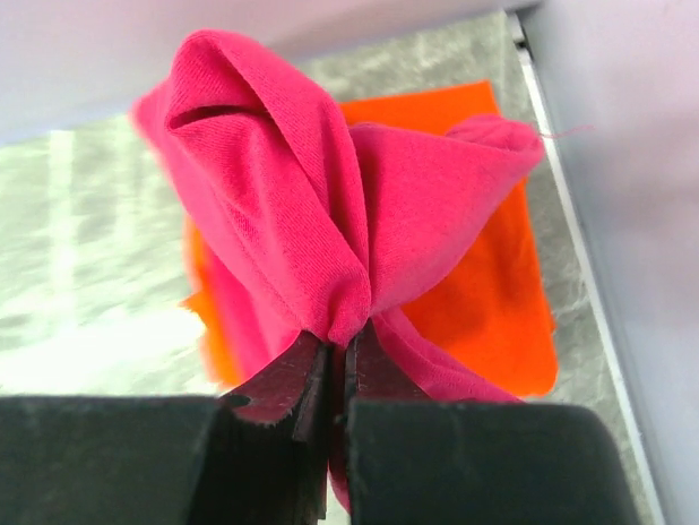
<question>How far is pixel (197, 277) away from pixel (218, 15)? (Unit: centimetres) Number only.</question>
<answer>15.8</answer>
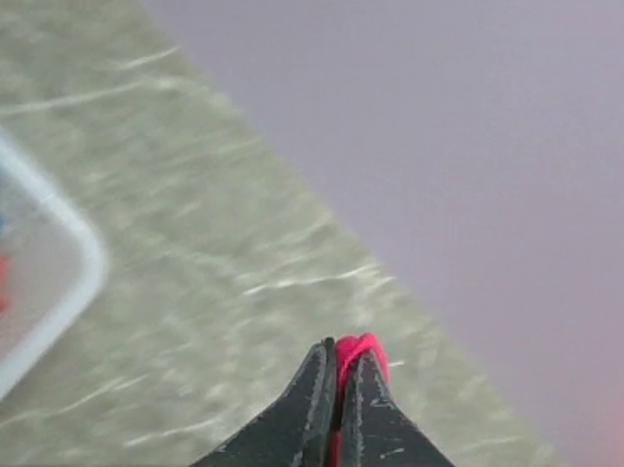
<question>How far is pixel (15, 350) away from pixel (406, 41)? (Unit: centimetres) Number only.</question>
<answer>39.9</answer>
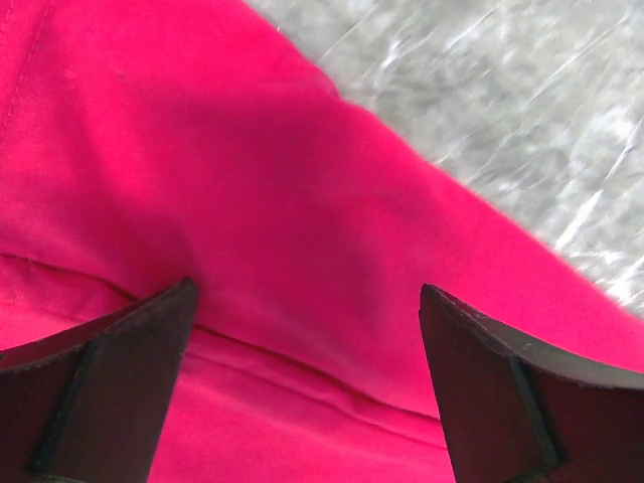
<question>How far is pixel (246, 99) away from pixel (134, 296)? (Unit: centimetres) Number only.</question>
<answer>7.9</answer>
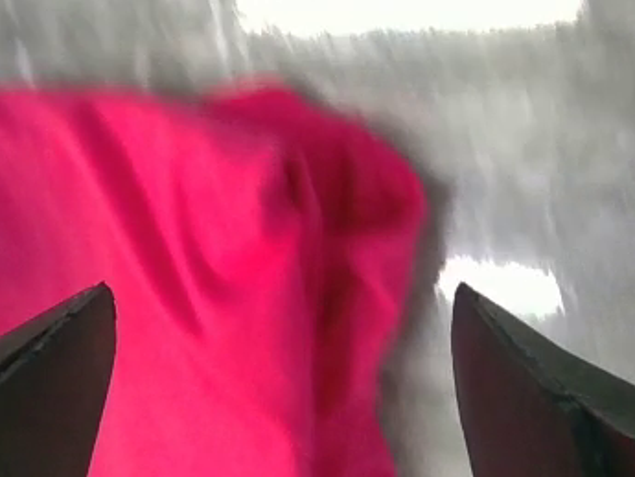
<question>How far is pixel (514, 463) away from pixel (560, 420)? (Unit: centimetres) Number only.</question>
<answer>2.1</answer>
